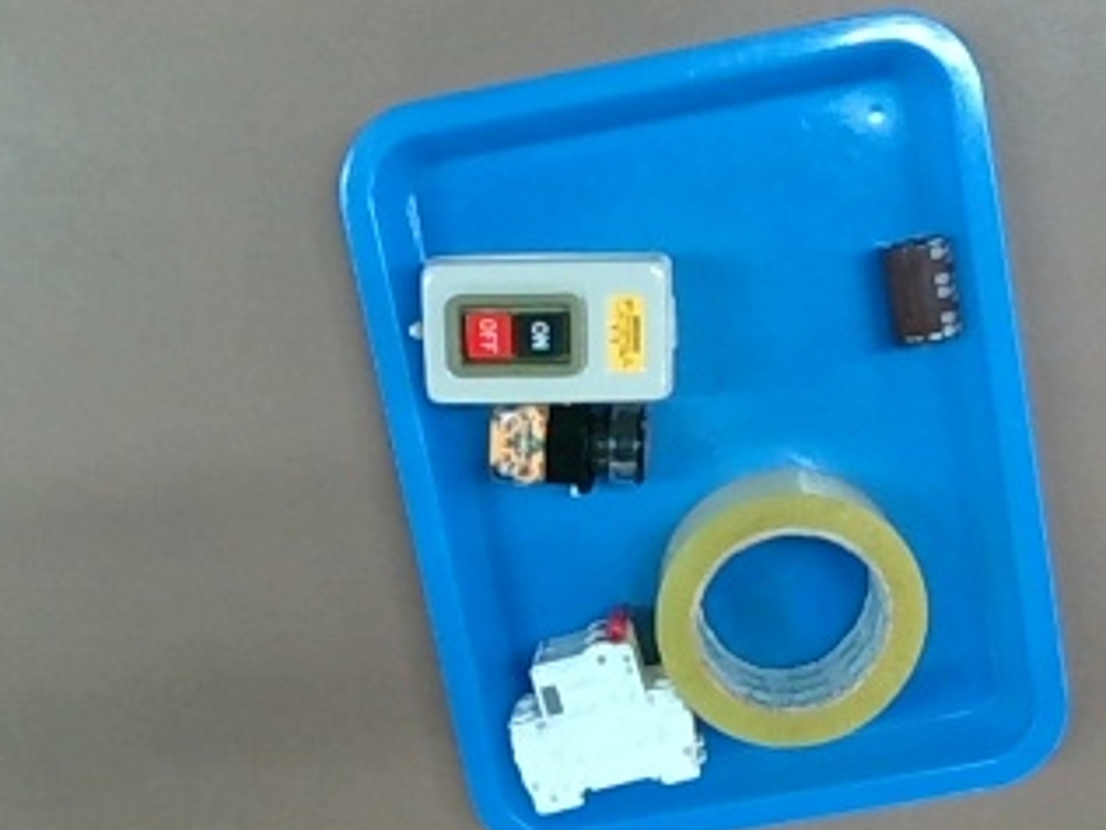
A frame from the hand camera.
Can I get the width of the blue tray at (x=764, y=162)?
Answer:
10.4 inches
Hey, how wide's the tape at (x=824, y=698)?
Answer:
4.5 inches
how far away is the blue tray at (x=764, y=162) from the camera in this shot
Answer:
22.6 inches
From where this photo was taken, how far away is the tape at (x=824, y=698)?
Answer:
22.7 inches
